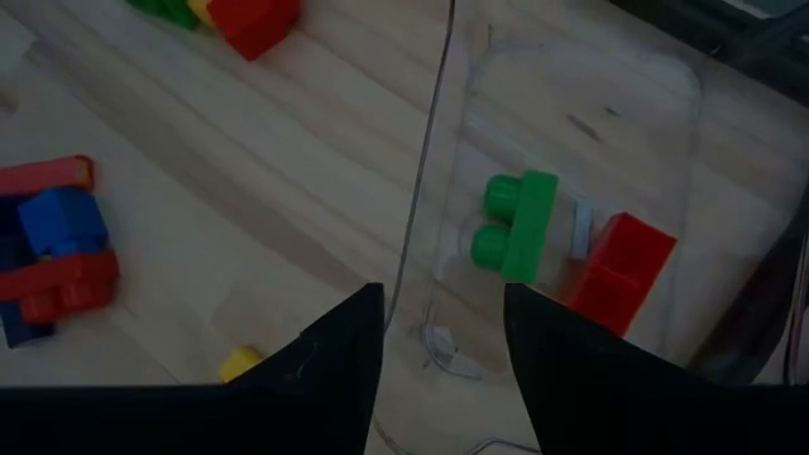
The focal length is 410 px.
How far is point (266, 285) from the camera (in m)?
0.291
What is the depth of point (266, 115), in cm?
30.4
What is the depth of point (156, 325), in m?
0.299
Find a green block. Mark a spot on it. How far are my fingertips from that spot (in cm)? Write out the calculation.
Where the fingertips would meet: at (448, 300), depth ≈ 10.9 cm
Green block: at (518, 200), depth ≈ 24.1 cm
Ahead = object depth − fingertip depth = 24.1 − 10.9 = 13.2 cm
Right of the fingertips ≈ 5.4 cm
Down from the fingertips ≈ -3.6 cm
Straight-line distance = √(ahead² + right² + down²) = √(13.2² + 5.4² + (-3.6)²) = 14.7 cm
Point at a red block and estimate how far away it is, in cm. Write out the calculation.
Position in the image: (627, 259)
Edge pixels: (592, 257), (650, 288)
Span in pixels = √((650 − 592)² + (288 − 257)²) = 66 px
Physical span ≈ 3.4 cm
Distance = focal length × physical span ÷ span in pixels = 410 × 3.4 ÷ 66 = 21.1 cm
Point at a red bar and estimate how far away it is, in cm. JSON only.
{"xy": [27, 178], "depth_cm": 30.9}
